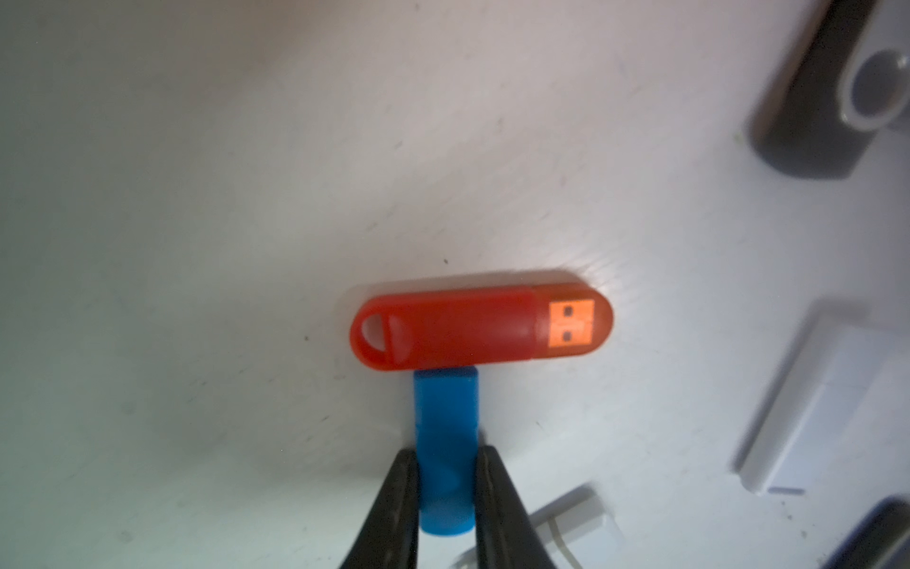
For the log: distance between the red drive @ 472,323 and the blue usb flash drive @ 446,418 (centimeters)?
2.6 cm
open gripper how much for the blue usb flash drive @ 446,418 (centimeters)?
1.6 cm
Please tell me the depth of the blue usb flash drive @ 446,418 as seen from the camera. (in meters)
0.082 m
